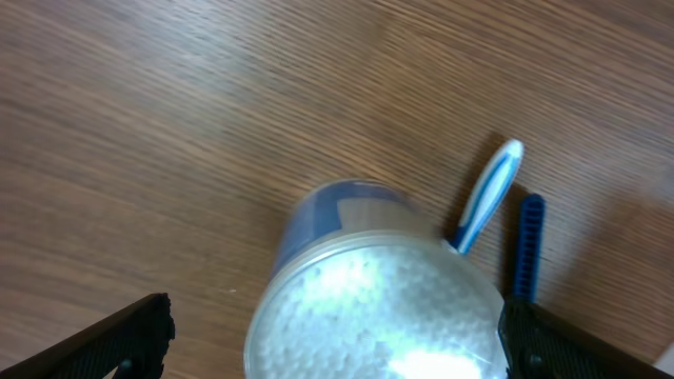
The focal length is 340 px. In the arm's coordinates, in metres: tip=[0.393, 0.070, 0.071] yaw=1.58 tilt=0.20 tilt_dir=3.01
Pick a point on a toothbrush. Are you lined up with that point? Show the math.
Toothbrush: at (497, 177)
Spot straight below the gripper: (334, 299)
Gap right in the image ≈ 0.080 m
Gap up in the image ≈ 0.021 m
Image right, in the arm's axes = (cos(yaw), sin(yaw)) = (cos(1.58), sin(1.58)) = (-0.009, 1.000)
Image up, in the arm's axes = (-sin(yaw), cos(yaw)) = (-1.000, -0.009)
Move = gap right · image right + gap up · image up = 0.080 · (-0.009, 1.000) + 0.021 · (-1.000, -0.009) = (-0.022, 0.080) m
New position = tip + move = (0.393, 0.070) + (-0.022, 0.080) = (0.371, 0.150) m
Distance to move = √((-0.022)² + 0.080²) = 0.083 m
Lined up (within 0.02 m)? 0.083 ≥ 0.02, so no
